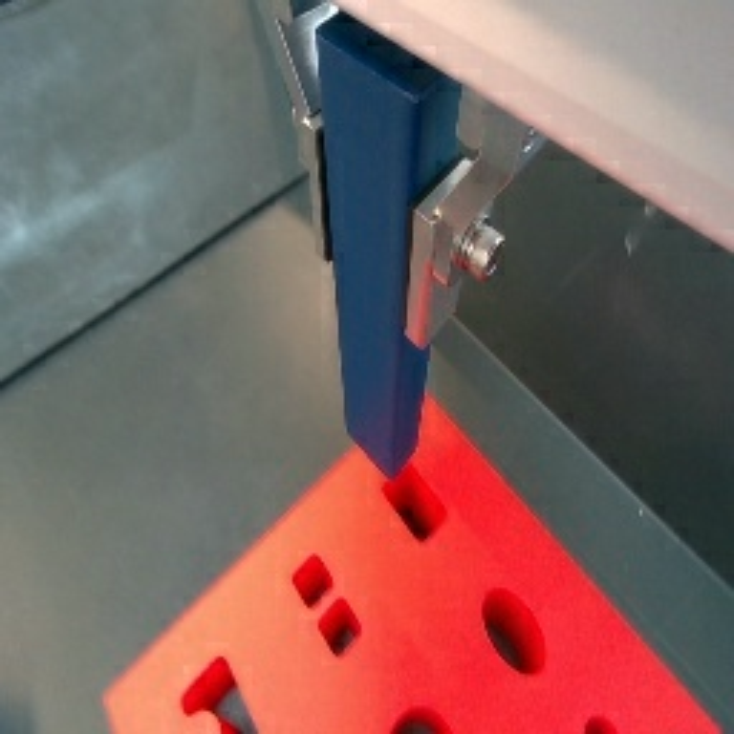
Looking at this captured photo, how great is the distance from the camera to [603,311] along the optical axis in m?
0.305

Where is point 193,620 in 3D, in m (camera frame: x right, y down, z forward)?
(-0.092, 0.106, 0.247)

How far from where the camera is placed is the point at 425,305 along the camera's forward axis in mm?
130

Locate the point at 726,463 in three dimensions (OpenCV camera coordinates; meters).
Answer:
(0.227, 0.045, 0.273)

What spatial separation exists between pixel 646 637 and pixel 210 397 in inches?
13.39

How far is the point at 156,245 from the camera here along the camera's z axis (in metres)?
0.439

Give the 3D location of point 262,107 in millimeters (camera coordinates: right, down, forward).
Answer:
(-105, -212, 486)

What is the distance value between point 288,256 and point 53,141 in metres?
0.224

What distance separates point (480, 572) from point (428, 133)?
8.04 inches

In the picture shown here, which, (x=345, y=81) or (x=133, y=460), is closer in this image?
(x=345, y=81)

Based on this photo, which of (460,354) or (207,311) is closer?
(460,354)

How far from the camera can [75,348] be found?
1.331ft

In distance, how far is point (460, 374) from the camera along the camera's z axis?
37.9cm

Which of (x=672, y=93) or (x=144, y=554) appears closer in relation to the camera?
(x=672, y=93)

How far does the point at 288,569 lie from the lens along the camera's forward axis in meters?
0.259

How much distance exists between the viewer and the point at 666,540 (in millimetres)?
309

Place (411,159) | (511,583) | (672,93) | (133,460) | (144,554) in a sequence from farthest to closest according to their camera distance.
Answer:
(133,460) > (144,554) > (511,583) > (411,159) > (672,93)

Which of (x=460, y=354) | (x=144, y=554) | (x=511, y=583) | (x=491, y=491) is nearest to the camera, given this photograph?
(x=511, y=583)

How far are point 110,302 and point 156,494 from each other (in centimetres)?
16.7

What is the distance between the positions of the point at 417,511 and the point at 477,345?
0.459 feet

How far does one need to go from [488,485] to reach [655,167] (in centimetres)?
22.9

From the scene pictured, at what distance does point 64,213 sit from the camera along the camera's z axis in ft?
1.333

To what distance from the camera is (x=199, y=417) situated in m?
0.367
